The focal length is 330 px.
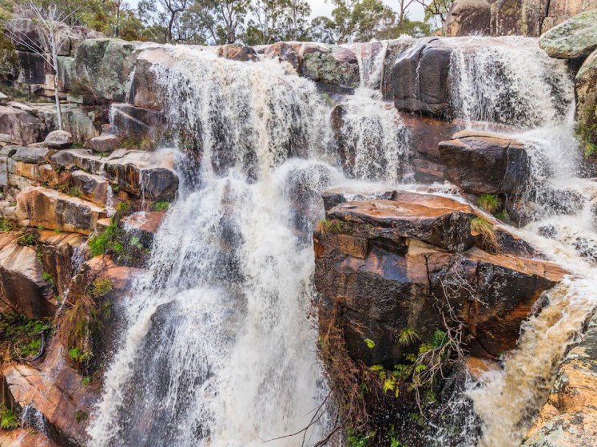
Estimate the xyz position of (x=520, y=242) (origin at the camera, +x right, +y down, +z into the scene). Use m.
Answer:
(3.92, 0.33, 5.98)

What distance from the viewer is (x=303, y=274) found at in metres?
7.63

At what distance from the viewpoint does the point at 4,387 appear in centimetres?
758

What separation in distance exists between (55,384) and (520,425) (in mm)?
9130

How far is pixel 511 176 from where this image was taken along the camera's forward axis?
292 inches

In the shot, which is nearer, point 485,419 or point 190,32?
point 485,419

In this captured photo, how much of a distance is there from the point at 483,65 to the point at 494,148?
4.33 m

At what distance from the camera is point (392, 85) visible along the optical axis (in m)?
11.4

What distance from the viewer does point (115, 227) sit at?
28.7 feet

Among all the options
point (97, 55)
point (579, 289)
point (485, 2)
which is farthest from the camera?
point (485, 2)

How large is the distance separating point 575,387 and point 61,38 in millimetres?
21382

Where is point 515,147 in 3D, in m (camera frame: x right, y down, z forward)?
(4.69, -1.65, 7.31)

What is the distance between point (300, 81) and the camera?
40.7 feet

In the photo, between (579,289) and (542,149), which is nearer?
(579,289)

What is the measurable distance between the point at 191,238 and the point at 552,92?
11.0 metres

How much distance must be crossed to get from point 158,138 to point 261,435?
9.08 meters

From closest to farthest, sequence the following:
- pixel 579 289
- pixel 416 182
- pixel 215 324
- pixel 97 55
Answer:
pixel 579 289, pixel 215 324, pixel 416 182, pixel 97 55

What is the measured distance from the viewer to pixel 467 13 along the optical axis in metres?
16.5

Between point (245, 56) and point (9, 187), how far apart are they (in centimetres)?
1058

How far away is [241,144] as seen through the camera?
1074 cm

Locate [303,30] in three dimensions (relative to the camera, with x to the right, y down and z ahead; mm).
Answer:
(391, -17409, 29716)

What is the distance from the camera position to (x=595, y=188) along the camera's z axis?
7.10 metres

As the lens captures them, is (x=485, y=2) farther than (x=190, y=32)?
No
